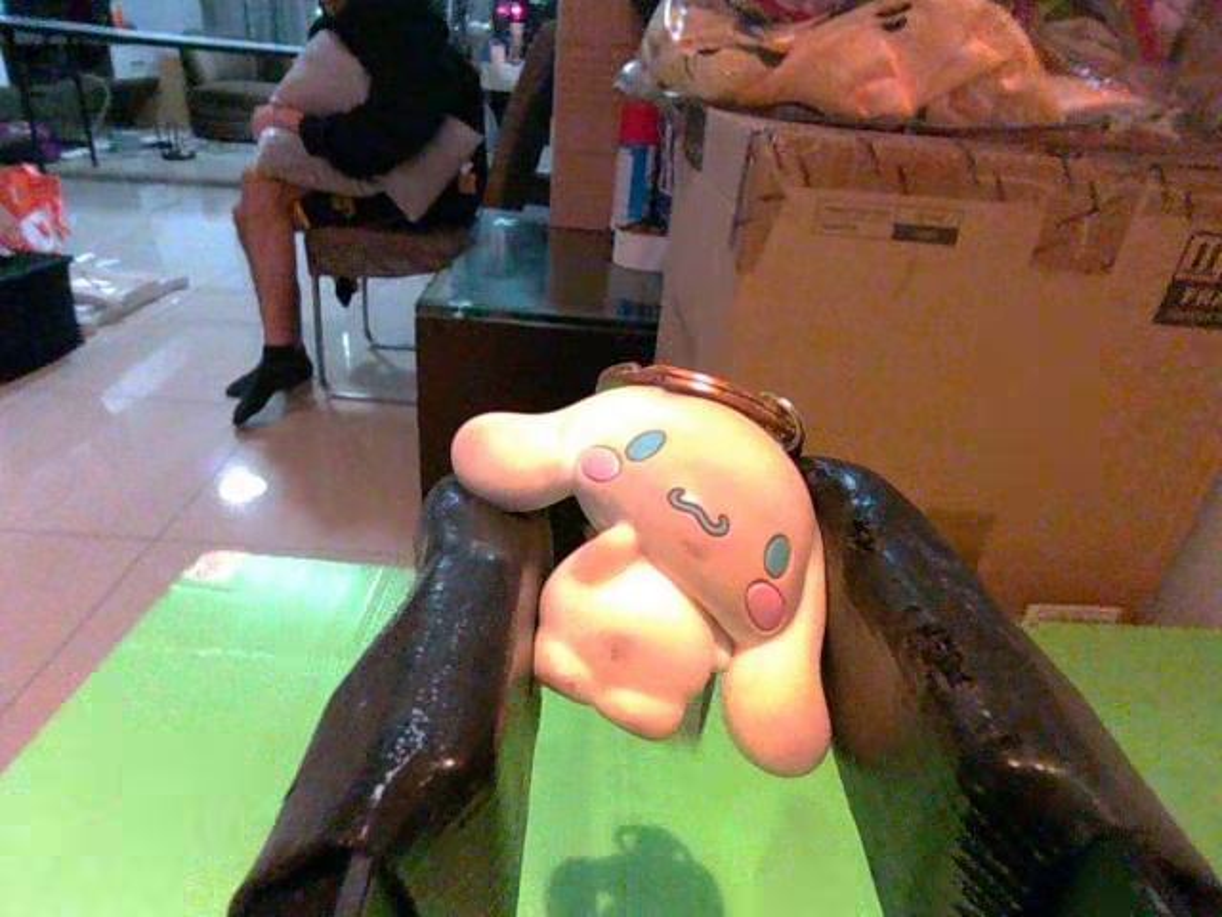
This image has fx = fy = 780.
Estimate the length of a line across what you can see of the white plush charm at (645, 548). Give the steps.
Real size ~ 4.1 cm
Opposite edges: (612, 370), (679, 727)
Size in the image = sqrt((679 - 612)**2 + (727 - 370)**2) = 363 px
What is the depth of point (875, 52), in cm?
44.6
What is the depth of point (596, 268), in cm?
97.8
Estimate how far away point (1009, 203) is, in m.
0.387
